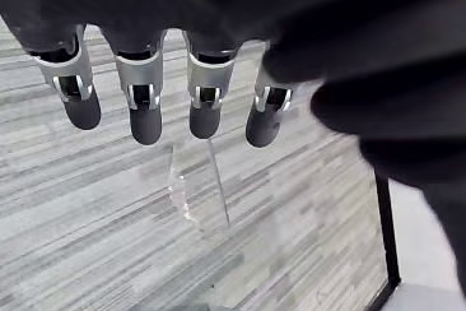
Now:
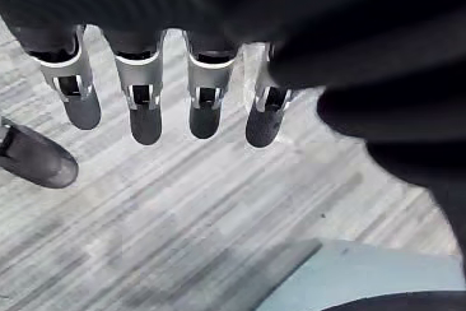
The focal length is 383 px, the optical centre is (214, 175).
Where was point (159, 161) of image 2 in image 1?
[93, 219]
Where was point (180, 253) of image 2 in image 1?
[95, 303]
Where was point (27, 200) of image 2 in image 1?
out of view
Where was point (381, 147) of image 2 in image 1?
on the gripper
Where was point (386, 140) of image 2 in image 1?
on the gripper
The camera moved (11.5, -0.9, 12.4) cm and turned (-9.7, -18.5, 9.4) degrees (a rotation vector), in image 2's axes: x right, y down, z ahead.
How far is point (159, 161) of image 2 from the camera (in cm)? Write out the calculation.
In image 1: (93, 219)
Lens distortion: small
Corrected for the turn = (93, 219) rotated by (9.7, 18.5, -9.4) degrees = (224, 161)
Shift in x = 224 - 159 = 65 px
Pixels from centre = 224 - 214 = 10 px
Depth = (focal length × move right - pixels from centre × move ahead) / shift = (383 × 11.5 - 10 × 12.4) / 65 = (4404.5 - 124) / 65 = 4280.5 / 65 = 65.9 cm
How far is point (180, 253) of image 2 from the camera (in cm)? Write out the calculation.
In image 1: (95, 303)
Lens distortion: small
Corrected for the turn = (95, 303) rotated by (9.7, 18.5, -9.4) degrees = (240, 237)
Shift in x = 240 - 180 = 60 px
Pixels from centre = 240 - 214 = 26 px
Depth = (focal length × move right - pixels from centre × move ahead) / shift = (383 × 11.5 - 26 × 12.4) / 60 = (4404.5 - 322.4) / 60 = 4082.1 / 60 = 68.0 cm
